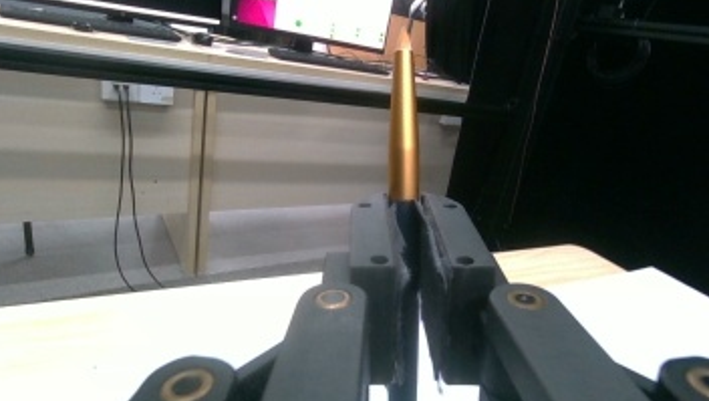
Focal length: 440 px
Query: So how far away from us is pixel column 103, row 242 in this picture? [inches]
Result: Maybe 62.8in.
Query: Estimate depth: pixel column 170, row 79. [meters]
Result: The depth is 0.879m.
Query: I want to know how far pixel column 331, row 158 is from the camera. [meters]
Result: Approximately 1.631m.
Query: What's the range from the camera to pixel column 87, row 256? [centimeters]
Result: 149.9cm.
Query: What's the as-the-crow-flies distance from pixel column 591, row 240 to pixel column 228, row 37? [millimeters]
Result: Approximately 1454mm.
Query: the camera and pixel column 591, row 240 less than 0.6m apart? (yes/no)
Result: no
